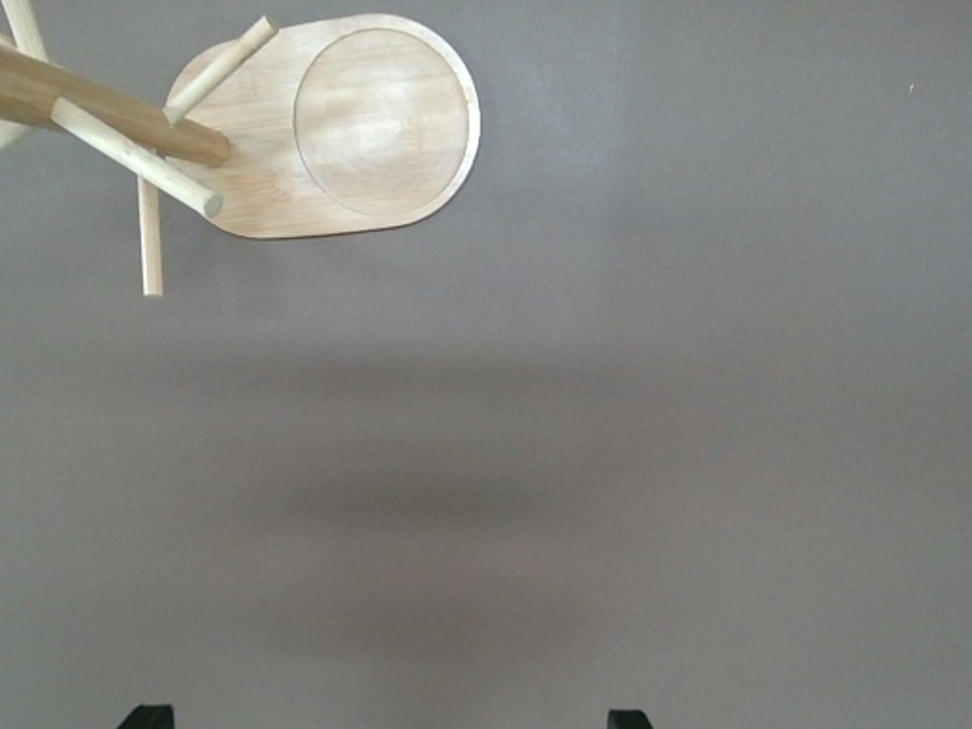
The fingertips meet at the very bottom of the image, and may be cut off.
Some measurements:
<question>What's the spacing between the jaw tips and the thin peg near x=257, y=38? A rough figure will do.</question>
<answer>13 inches.</answer>
